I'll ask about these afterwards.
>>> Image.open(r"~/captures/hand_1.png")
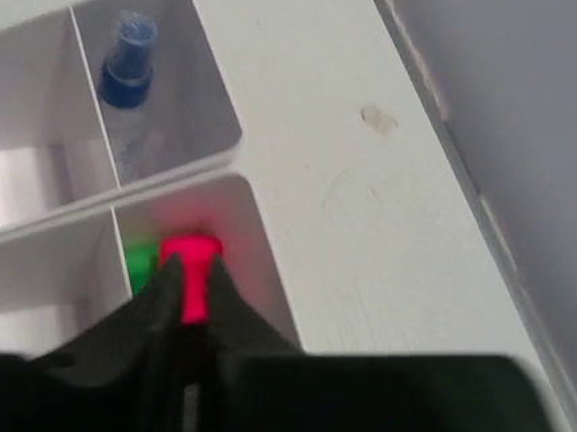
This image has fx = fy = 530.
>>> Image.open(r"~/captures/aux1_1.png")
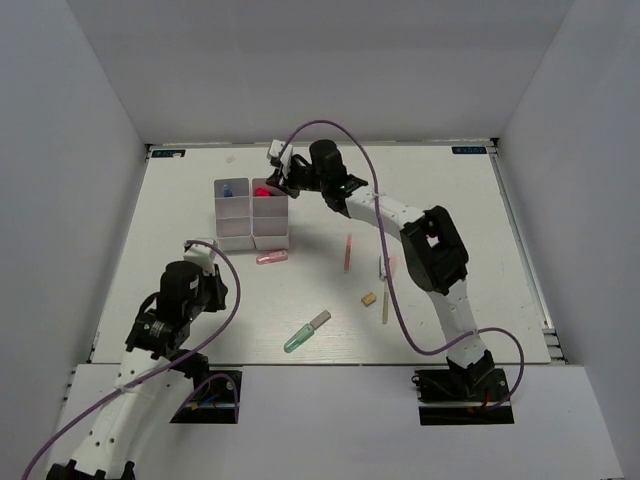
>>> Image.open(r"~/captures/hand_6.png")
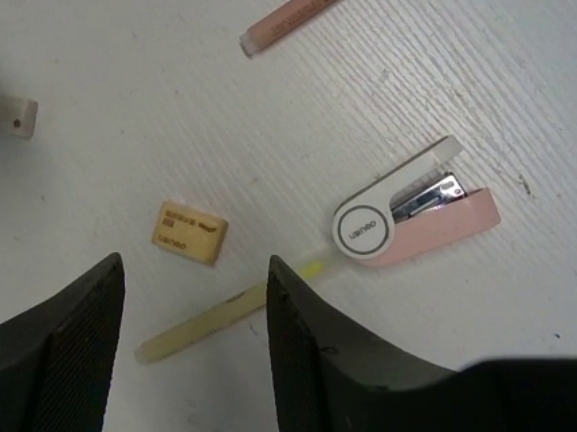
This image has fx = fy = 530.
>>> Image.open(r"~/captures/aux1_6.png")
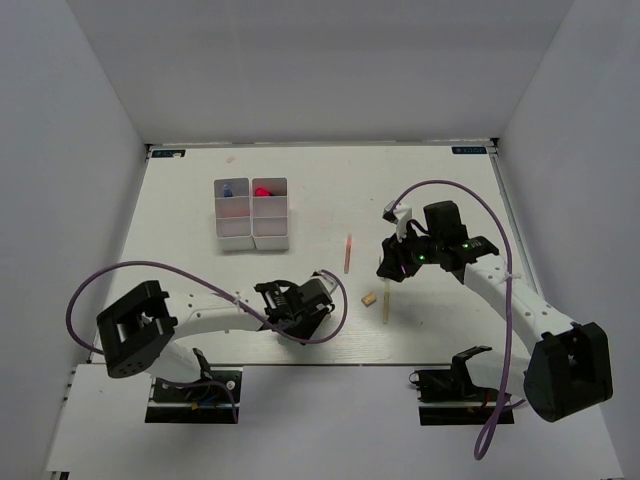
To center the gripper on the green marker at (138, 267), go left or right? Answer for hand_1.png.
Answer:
left
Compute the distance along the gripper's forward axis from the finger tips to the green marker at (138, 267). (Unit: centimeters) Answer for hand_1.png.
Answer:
3.9 cm
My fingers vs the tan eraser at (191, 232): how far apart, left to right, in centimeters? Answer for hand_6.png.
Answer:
0.6 cm to the left
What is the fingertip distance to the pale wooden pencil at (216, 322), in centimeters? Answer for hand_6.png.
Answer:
12.0 cm
